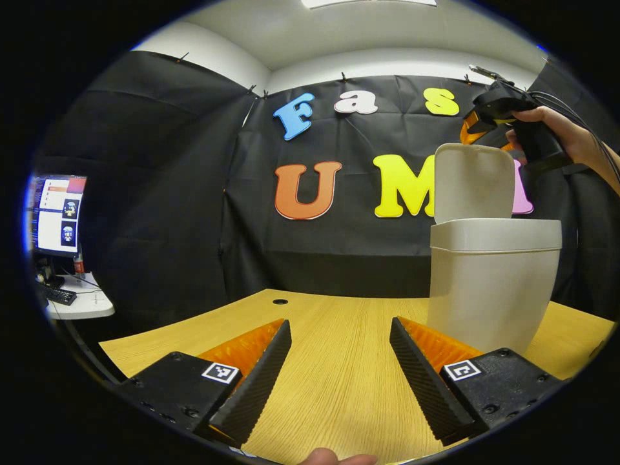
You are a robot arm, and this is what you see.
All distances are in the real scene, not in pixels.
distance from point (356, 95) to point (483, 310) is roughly 46.3 in
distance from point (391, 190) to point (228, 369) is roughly 31.8 in
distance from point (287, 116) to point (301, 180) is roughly 18.8 in
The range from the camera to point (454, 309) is 7.7 in.
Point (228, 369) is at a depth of 2.8 in.
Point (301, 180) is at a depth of 34.3 in.
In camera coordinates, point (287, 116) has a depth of 37.8 in.
